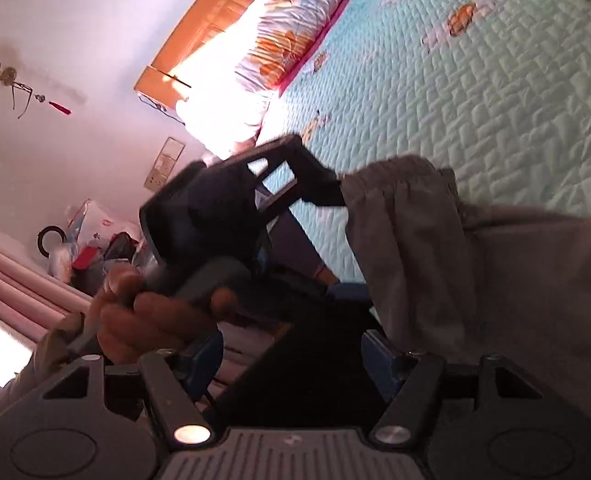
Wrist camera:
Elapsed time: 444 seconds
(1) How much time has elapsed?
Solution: The elapsed time is 444 seconds.
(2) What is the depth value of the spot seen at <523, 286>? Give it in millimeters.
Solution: Around 145mm.
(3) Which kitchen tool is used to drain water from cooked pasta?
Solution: A colander
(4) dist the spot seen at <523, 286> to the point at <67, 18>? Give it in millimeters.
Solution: Around 1798mm.
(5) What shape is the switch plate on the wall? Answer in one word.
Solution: Rectangular
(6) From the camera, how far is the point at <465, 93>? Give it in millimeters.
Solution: Around 255mm.
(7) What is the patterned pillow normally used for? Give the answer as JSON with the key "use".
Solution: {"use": "resting the head on while sleeping"}
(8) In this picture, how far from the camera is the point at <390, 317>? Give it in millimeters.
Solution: Around 164mm.
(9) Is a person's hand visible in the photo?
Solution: Yes, a hand is visible on the left side.
